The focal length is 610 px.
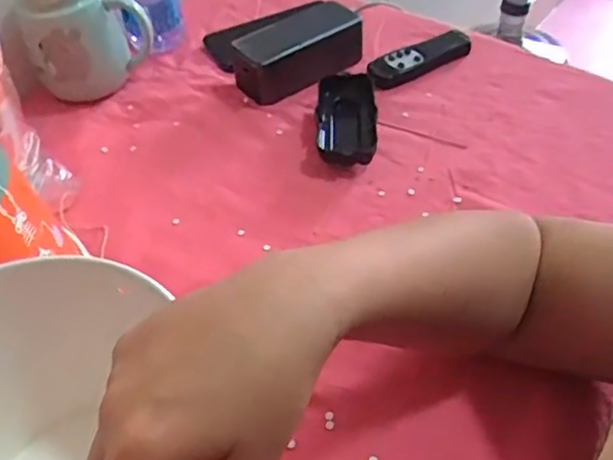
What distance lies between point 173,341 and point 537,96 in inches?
19.17

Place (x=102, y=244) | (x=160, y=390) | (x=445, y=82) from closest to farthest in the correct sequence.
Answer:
(x=160, y=390), (x=102, y=244), (x=445, y=82)

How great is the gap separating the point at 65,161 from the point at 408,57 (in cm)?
34.9

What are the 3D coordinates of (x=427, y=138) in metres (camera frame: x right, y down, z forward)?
(0.110, -0.084, 0.558)

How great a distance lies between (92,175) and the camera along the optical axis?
539 millimetres

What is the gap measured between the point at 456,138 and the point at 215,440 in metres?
0.41

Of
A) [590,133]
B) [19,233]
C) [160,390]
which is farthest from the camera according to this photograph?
[590,133]

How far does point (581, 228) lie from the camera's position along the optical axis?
0.36m

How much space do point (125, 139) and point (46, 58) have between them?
110 millimetres

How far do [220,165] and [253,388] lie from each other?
34.8 centimetres

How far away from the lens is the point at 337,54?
62.5cm

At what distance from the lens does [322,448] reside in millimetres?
371

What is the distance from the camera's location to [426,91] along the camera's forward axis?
61.4cm

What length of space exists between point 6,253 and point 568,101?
1.652ft

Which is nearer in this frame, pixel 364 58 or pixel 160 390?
pixel 160 390

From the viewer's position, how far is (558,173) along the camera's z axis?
1.702ft

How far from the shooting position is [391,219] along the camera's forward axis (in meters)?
0.49

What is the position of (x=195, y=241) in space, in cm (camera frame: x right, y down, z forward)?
(-8.8, 0.9, 48.7)

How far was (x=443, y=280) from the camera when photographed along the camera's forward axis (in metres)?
0.30

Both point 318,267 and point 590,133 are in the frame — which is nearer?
point 318,267

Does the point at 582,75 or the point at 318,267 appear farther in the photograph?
the point at 582,75

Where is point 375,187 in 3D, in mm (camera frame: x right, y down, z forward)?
(58, -36, 516)

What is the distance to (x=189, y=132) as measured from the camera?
1.900ft
